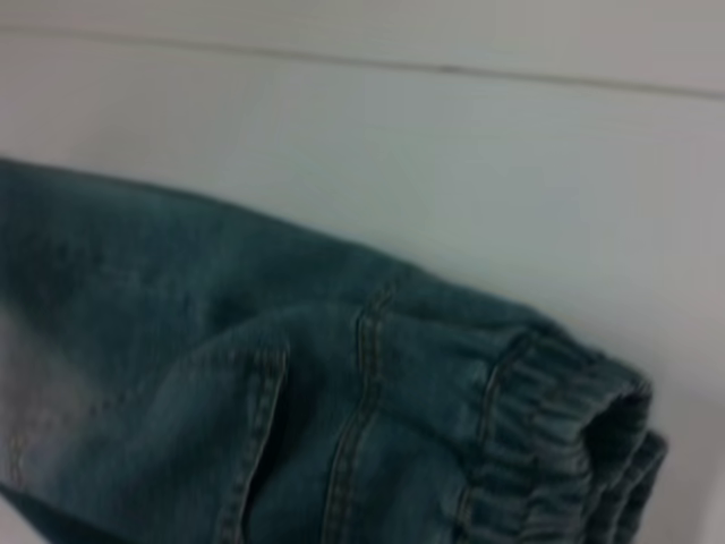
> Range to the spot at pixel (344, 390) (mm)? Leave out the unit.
306
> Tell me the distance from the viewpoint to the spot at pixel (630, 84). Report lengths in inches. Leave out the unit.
14.6
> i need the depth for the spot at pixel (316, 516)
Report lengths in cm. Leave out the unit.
28.2
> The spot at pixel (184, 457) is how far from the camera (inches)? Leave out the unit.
12.1
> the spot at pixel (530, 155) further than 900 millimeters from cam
No.
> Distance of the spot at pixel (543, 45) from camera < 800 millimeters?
Yes.
